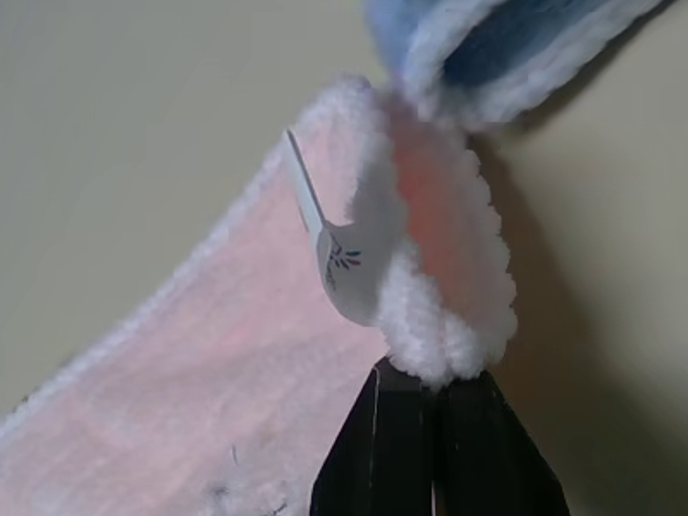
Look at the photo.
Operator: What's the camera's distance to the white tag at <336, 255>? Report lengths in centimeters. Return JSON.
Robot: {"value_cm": 13.4}
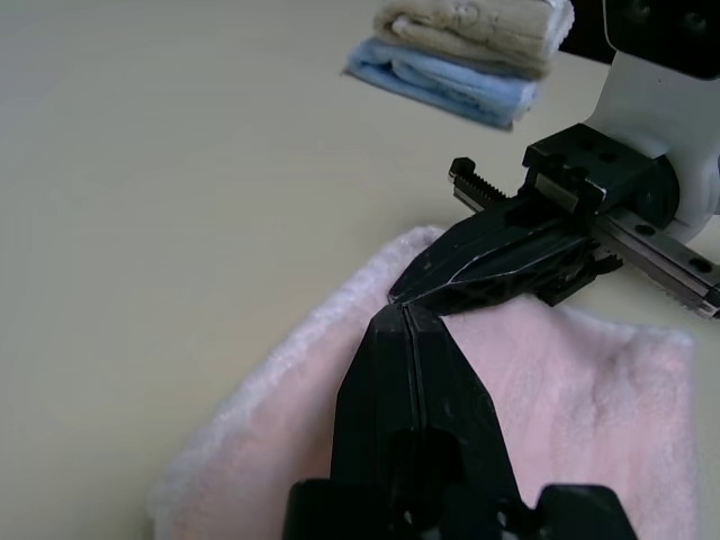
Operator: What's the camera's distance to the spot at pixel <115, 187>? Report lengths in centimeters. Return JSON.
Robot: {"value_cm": 26.1}
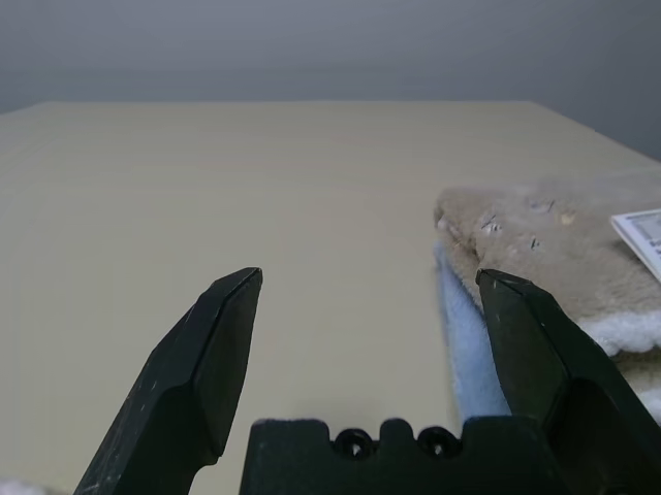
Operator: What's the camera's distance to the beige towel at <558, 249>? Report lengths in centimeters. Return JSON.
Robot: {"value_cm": 15.0}
